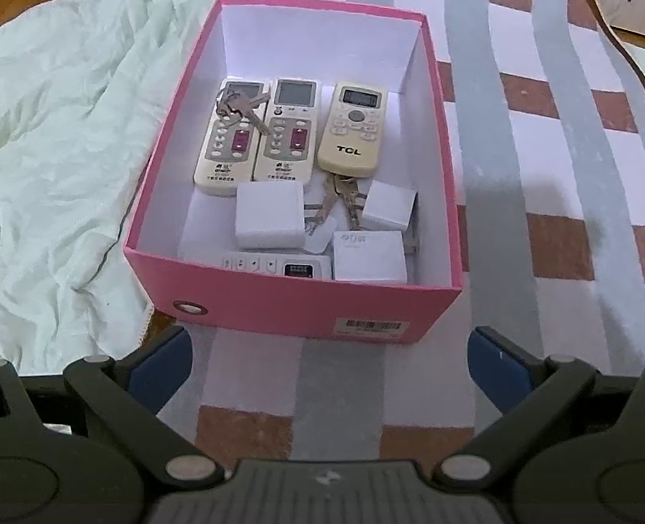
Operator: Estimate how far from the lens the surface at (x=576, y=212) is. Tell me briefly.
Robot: Maybe 419 millimetres.
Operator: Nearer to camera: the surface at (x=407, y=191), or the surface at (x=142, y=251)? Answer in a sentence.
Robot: It looks like the surface at (x=142, y=251) is nearer.
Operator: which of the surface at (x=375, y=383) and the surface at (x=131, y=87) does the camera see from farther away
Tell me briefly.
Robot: The surface at (x=131, y=87), by depth.
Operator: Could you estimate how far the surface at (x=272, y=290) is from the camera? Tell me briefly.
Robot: Depth: 274 millimetres.
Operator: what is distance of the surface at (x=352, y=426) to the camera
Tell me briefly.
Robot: About 321 millimetres.
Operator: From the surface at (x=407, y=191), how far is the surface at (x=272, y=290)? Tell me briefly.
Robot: ~174 millimetres
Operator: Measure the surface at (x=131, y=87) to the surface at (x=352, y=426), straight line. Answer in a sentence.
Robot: The distance is about 403 millimetres.
